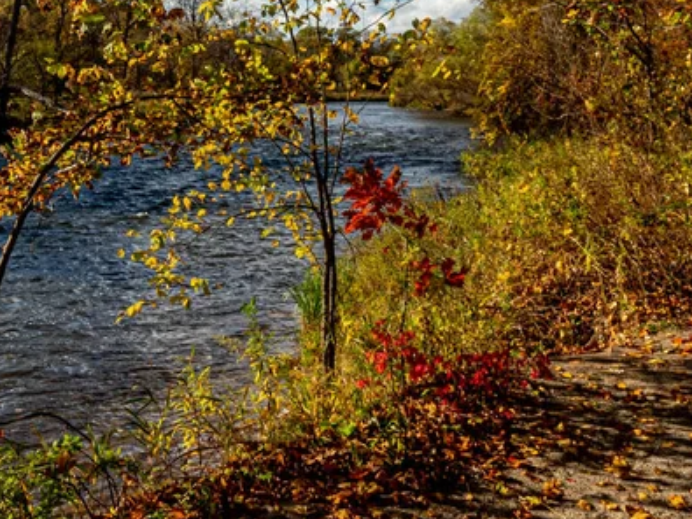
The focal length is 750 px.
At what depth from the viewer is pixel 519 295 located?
7468 millimetres

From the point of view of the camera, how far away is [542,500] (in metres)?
4.02

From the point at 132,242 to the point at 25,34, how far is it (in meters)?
17.7

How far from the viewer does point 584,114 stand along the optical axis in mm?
9495

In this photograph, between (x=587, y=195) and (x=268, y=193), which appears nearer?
(x=268, y=193)

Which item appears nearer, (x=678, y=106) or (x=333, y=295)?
(x=333, y=295)

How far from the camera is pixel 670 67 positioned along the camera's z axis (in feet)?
29.5

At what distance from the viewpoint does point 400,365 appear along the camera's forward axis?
5051 mm

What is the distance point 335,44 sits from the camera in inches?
213

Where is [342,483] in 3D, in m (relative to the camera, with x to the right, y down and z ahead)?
(-0.02, 1.30, 4.37)

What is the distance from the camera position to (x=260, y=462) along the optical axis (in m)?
4.60

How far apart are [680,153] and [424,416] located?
4700 mm

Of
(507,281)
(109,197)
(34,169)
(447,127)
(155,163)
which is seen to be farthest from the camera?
(447,127)

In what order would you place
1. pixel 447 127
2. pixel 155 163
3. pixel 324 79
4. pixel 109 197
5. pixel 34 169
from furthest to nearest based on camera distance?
pixel 447 127
pixel 155 163
pixel 109 197
pixel 324 79
pixel 34 169

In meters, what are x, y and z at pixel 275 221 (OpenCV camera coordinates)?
(-1.41, -0.76, 15.28)

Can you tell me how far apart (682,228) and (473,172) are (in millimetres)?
6755

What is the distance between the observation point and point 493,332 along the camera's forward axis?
6.07 m

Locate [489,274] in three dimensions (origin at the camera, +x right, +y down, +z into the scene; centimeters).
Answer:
(147, 15, 759)

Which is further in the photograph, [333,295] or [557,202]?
[557,202]

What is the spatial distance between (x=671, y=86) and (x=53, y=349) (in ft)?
24.9

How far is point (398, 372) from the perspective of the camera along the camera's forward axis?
5146 mm

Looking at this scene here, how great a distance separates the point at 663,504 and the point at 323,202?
317 centimetres

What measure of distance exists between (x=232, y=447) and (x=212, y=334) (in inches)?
158
